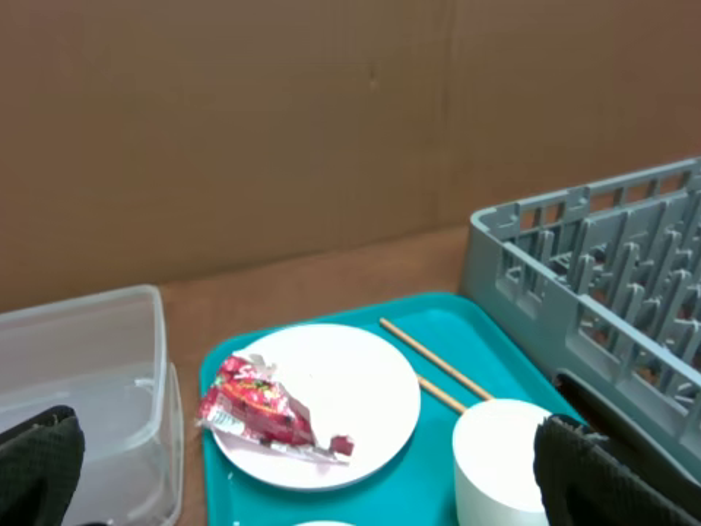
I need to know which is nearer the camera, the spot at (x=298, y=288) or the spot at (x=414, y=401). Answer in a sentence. Between the spot at (x=298, y=288) and the spot at (x=414, y=401), the one more in the foreground is the spot at (x=414, y=401).
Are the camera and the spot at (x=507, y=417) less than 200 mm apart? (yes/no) No.
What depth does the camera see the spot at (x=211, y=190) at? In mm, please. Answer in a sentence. Looking through the camera, the spot at (x=211, y=190) is about 582 mm away.
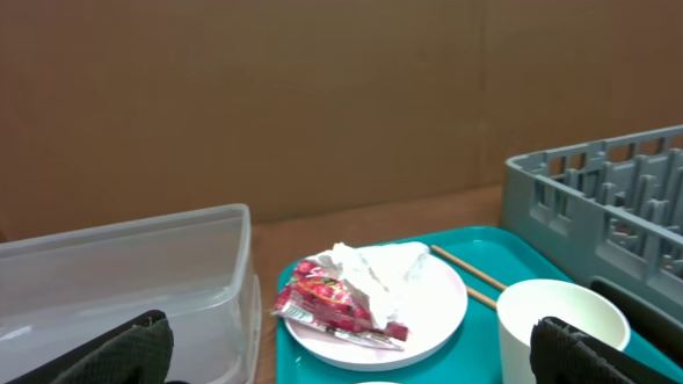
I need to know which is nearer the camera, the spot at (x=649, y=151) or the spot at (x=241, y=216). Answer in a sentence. Between the spot at (x=649, y=151) and the spot at (x=241, y=216), the one more in the foreground is the spot at (x=241, y=216).
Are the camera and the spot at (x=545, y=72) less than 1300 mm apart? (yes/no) Yes.
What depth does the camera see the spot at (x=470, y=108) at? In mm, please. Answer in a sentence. Looking through the camera, the spot at (x=470, y=108) is about 612 mm away.
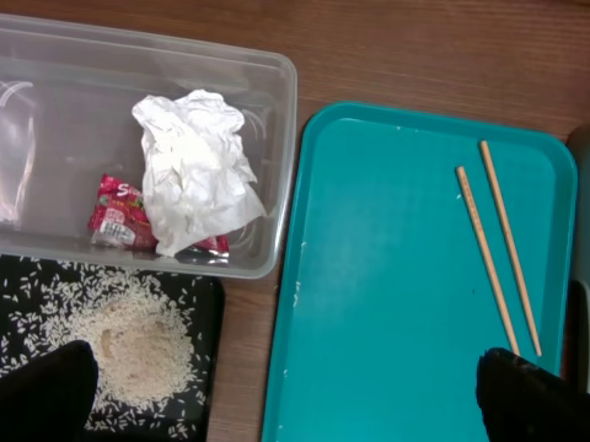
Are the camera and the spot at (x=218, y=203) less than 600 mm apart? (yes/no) Yes.
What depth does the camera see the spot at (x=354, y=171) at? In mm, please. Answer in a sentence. Looking through the camera, the spot at (x=354, y=171) is about 429 mm away.
